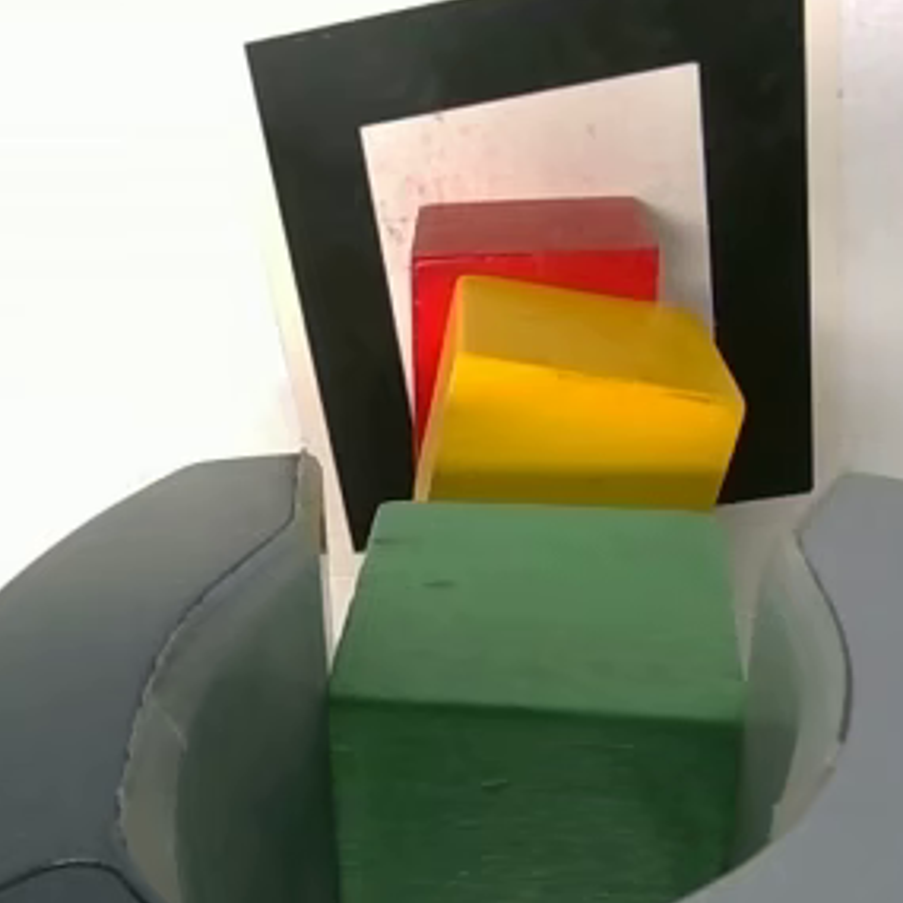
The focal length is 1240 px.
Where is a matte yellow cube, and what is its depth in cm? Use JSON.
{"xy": [578, 397], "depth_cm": 16.9}
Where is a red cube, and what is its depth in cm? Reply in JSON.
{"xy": [571, 245], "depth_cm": 20.4}
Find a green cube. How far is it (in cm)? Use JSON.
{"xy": [552, 815], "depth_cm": 12.2}
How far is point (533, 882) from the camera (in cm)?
12.5
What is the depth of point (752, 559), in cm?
26.7
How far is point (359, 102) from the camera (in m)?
0.229
